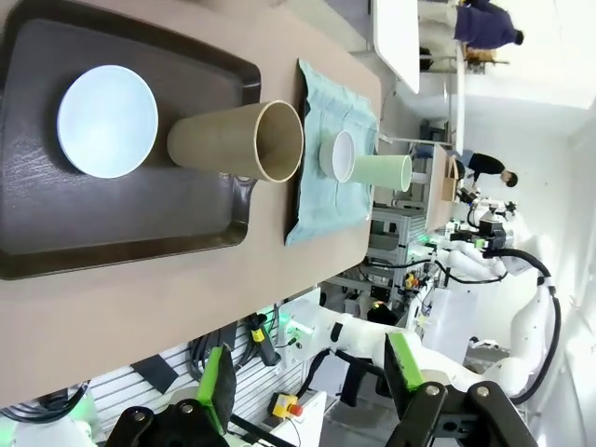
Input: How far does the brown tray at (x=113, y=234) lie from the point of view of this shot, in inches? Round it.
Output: 14 inches
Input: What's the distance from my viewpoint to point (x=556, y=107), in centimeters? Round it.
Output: 311 centimeters
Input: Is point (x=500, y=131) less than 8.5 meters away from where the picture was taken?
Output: Yes
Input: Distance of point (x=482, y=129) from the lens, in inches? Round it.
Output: 185 inches
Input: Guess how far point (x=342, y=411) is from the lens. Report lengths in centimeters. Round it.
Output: 358 centimeters
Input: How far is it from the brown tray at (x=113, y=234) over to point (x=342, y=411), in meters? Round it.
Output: 3.93 meters
